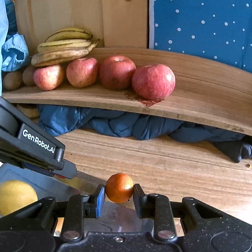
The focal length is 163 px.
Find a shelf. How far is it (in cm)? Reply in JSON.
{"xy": [214, 102], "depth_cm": 25.0}
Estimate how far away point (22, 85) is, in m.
0.338
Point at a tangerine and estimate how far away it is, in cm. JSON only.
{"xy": [119, 187], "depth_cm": 13.7}
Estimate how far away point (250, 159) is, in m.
0.235
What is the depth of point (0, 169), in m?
0.238
